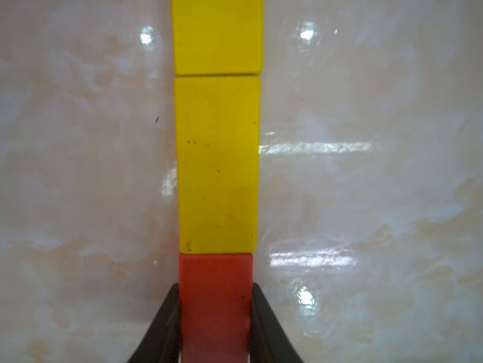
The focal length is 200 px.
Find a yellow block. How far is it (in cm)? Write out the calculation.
Position in the image: (215, 102)
Edge pixels: (177, 165), (258, 164)
Apparent size = √((258 - 177)² + (165 - 164)²) = 81 px
Physical size ≈ 2.9 cm
Depth = focal length · physical size / apparent size = 200 · 2.9 / 81 = 7.2 cm
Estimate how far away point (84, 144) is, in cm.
8.6
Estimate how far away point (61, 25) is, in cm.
7.9
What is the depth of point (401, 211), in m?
0.091
